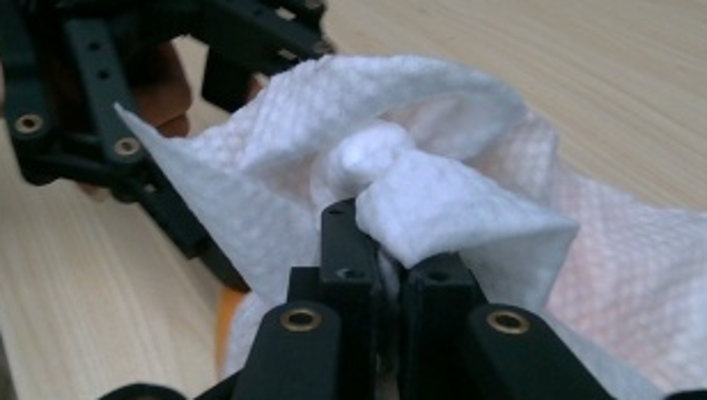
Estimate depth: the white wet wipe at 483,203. Close to 3.4 inches.
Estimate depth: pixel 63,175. Close to 5.3 inches.
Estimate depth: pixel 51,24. Close to 5.6 inches.
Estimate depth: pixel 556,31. Close to 14.8 inches.
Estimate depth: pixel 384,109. Close to 4.0 inches.
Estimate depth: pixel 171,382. Close to 8.0 inches.
